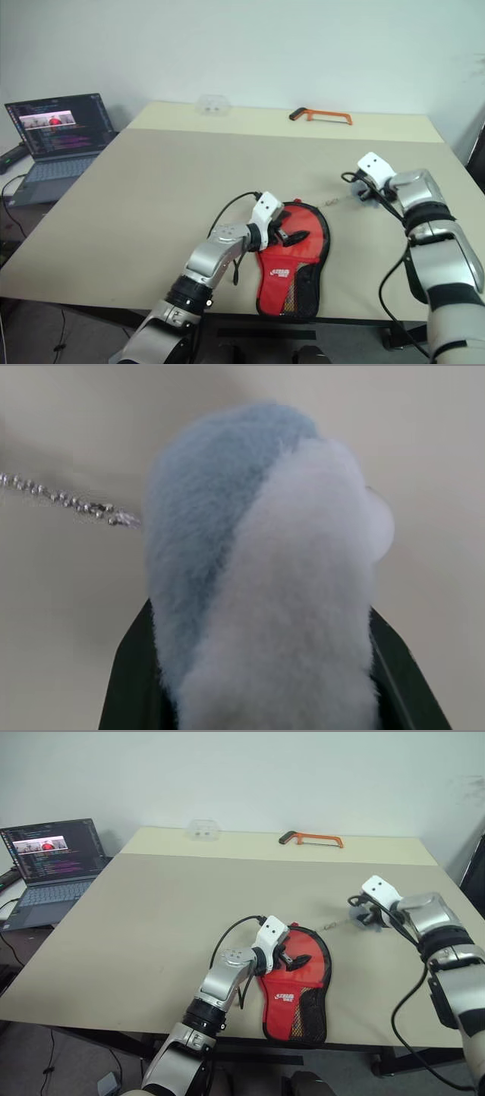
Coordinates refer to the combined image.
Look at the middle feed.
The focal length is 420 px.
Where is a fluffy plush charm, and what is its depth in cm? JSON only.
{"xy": [267, 588], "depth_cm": 6.0}
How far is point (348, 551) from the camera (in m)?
0.06
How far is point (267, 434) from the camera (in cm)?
7.0
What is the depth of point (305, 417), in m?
0.08
